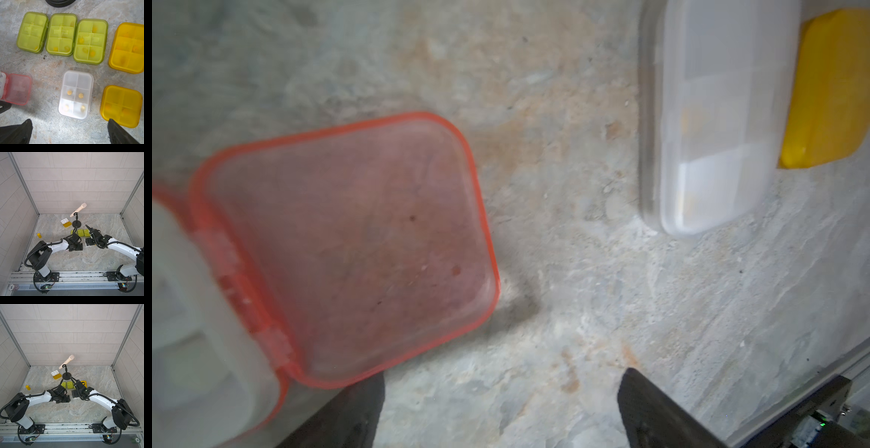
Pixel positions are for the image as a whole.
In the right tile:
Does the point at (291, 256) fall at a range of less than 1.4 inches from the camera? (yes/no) No
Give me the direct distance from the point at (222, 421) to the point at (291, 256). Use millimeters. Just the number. 53
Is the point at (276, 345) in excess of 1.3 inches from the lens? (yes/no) Yes
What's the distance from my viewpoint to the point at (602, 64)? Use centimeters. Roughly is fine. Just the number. 10
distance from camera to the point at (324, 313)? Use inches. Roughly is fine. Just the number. 3
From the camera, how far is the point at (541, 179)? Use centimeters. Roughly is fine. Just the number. 10
